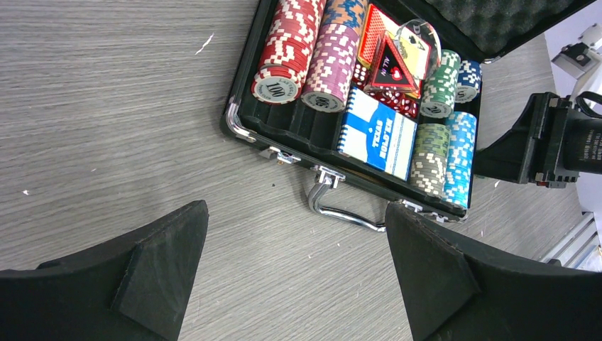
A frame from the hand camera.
Relative to point (240, 206), point (544, 58) is further back by 0.334 metres.
Relative to point (4, 201), point (286, 196) is further back by 0.095 metres.
Relative to point (455, 120), point (485, 111) is further back by 0.106 metres.
From the lens, point (127, 69) is about 0.218 metres away.
Between point (240, 206) and point (4, 201), the distance is 0.145 metres.
The segment joining point (286, 196) and point (485, 111) has a length of 0.362 metres.
